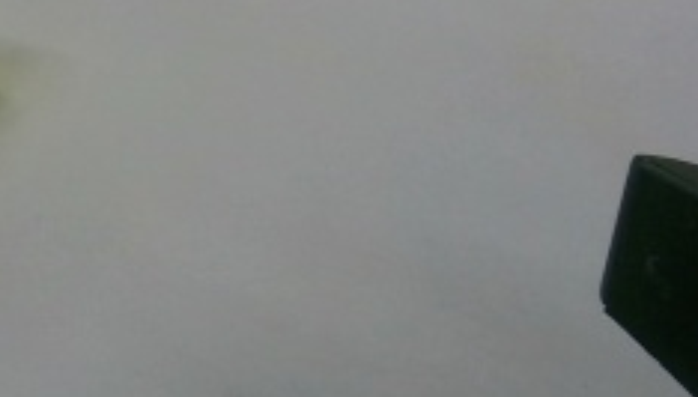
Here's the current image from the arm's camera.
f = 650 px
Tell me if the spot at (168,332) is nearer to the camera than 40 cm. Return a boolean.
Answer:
true
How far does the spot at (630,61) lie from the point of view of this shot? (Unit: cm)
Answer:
roughly 26.6 cm
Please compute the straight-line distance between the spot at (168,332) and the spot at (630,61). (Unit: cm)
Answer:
roughly 20.0 cm
